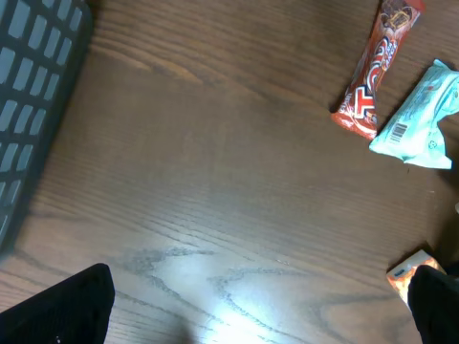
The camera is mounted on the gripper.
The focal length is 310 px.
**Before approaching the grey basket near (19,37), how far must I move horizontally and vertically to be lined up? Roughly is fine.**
left: 18 cm and up: 6 cm

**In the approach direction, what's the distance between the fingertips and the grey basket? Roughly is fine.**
about 18 cm

